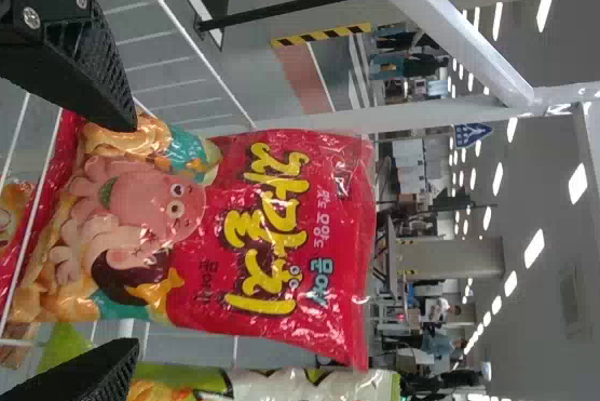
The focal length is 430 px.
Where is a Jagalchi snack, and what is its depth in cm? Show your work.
Position in the image: (240, 235)
Edge pixels: (45, 211), (369, 254)
Size in pixels = sqrt((369 - 45)^2 + (254 - 211)^2) = 327 px
Actual size ≈ 21.6 cm
Depth = focal length * actual size / size in pixels = 430 * 21.6 / 327 = 28.4 cm
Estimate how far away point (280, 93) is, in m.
3.428
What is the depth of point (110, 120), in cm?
14.9
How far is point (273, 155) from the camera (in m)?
0.300
